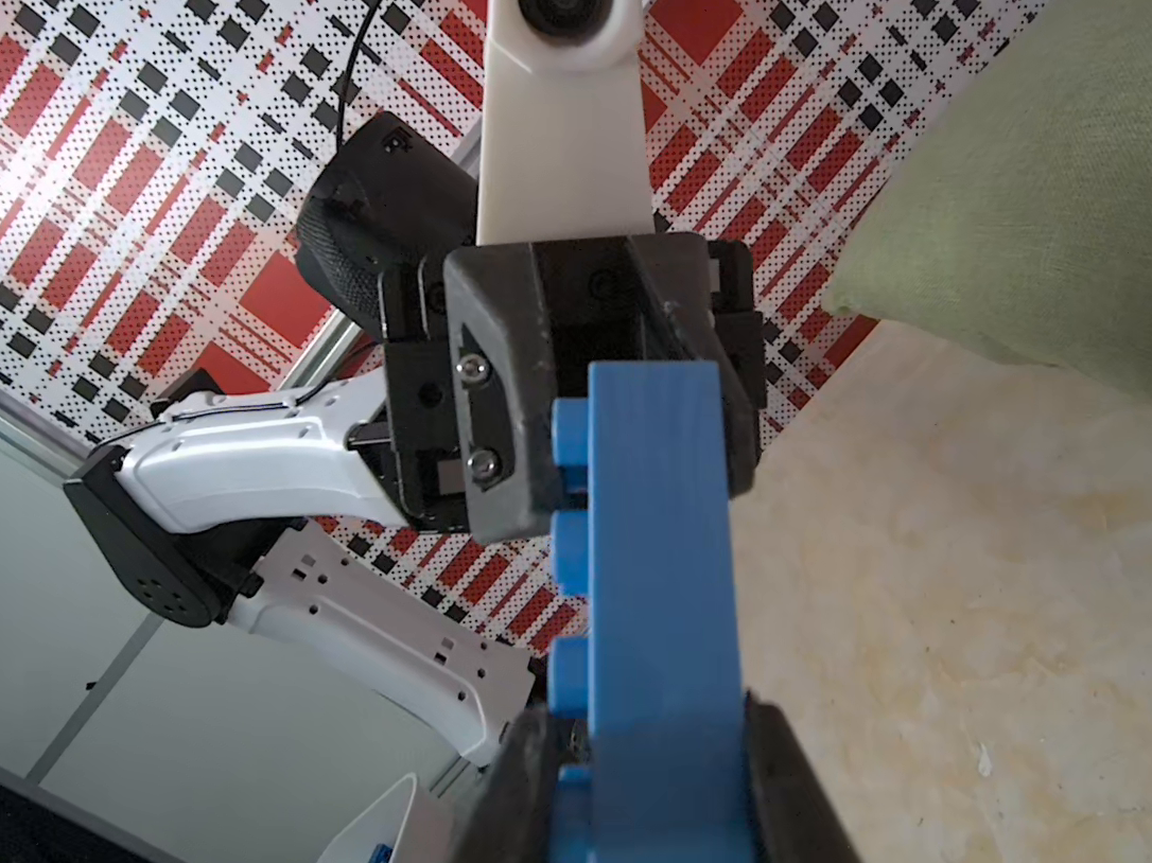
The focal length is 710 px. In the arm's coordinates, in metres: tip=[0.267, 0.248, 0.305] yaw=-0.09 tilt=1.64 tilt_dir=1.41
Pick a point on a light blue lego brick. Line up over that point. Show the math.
Light blue lego brick: at (673, 832)
Spot straight below the gripper: (645, 766)
Gap right in the image ≈ 0.003 m
Gap up in the image ≈ -0.010 m
Image right, in the arm's axes = (cos(yaw), sin(yaw)) = (cos(-0.09), sin(-0.09)) = (0.996, -0.090)
Image up, in the arm's axes = (-sin(yaw), cos(yaw)) = (0.090, 0.996)
Move = gap right · image right + gap up · image up = 0.003 · (0.996, -0.090) + (-0.010) · (0.090, 0.996) = (0.002, -0.010) m
Target = tip + move = (0.267, 0.248) + (0.002, -0.010) = (0.269, 0.238) m
Length of the move = √(0.002² + (-0.010)²) = 0.010 m
Lined up before moving (within 0.02 m)? 0.010 < 0.02, so yes
